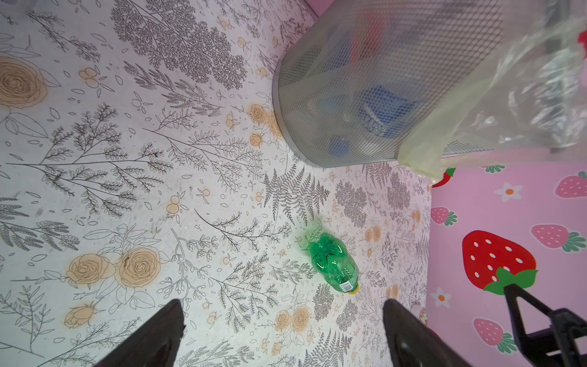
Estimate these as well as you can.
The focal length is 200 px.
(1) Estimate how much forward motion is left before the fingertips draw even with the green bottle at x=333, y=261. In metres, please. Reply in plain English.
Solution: 0.177 m forward.
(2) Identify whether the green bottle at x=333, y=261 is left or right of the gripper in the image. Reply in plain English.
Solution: Easy: right.
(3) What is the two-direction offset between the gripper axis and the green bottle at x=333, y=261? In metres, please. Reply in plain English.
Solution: Shift 0.077 m right and 0.144 m down.
